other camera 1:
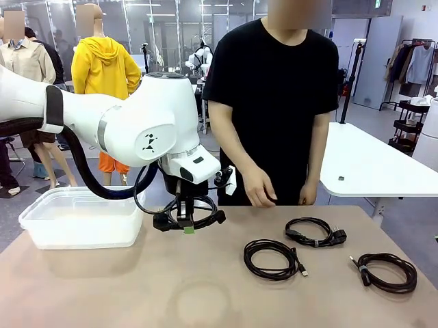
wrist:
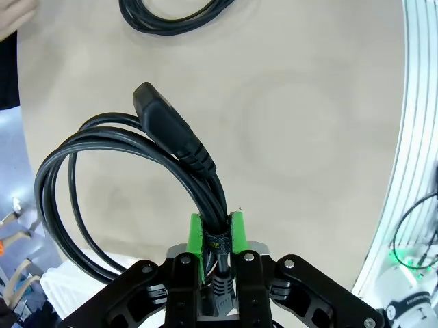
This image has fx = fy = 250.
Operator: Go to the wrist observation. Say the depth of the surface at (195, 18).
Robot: Around 25.3 centimeters.
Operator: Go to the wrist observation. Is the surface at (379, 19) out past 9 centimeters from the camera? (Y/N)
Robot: Y.
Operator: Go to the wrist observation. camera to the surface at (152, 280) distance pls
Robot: Around 9.5 centimeters.
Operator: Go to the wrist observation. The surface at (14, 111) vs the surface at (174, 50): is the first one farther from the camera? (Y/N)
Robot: Y.
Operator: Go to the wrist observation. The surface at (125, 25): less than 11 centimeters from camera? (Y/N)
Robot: N.
